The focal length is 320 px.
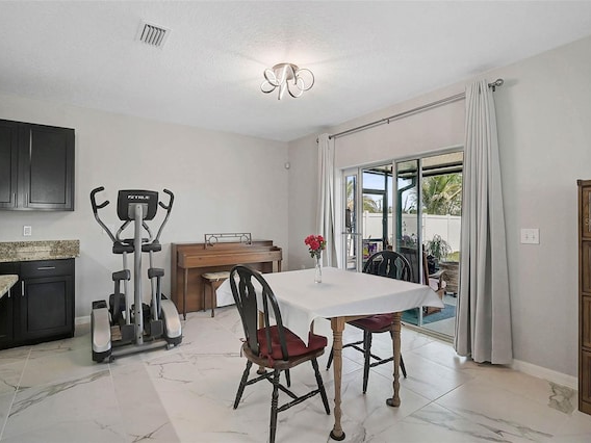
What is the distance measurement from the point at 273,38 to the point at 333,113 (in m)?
1.85

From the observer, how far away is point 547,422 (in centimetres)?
205

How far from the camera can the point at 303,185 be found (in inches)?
207

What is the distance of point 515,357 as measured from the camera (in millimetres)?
2770

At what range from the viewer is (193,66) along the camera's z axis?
9.25ft

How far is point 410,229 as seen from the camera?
378 centimetres

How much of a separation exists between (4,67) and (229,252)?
2973mm

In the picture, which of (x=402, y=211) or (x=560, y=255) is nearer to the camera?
(x=560, y=255)

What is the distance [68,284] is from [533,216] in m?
4.50

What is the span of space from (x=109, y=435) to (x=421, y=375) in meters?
2.27

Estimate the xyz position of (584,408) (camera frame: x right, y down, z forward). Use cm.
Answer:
(191, 123, 214)

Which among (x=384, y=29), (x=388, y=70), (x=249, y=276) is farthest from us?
(x=388, y=70)

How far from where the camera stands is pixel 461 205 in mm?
3187

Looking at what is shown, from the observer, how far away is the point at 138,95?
3.48 meters

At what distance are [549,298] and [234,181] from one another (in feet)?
13.4

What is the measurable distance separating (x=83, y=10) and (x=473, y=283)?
3.69m

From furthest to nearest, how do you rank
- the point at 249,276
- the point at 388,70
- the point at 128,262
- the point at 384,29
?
the point at 128,262 → the point at 388,70 → the point at 384,29 → the point at 249,276

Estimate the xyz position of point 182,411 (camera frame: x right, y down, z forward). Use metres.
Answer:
(-0.76, 1.27, 2.11)

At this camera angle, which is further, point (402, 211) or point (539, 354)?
point (402, 211)

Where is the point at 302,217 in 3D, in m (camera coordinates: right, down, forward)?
(0.11, -0.06, 5.26)

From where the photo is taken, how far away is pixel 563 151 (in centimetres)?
252

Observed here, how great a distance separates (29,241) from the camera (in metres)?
3.55

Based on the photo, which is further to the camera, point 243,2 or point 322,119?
point 322,119
